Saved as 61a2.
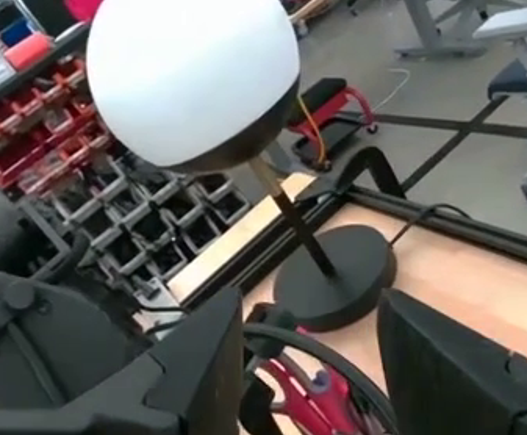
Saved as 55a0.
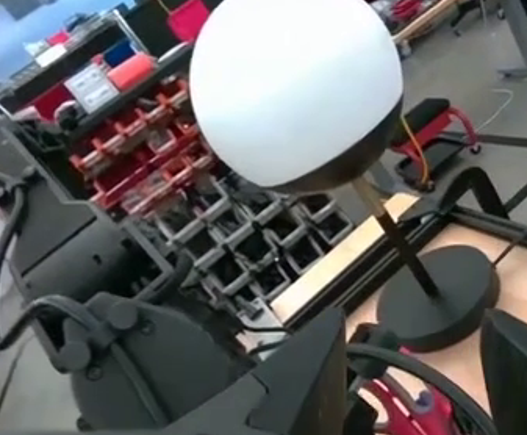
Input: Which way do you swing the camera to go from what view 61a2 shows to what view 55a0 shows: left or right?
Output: left
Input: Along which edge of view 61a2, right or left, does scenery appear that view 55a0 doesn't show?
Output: right
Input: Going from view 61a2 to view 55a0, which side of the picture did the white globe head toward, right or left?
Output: right
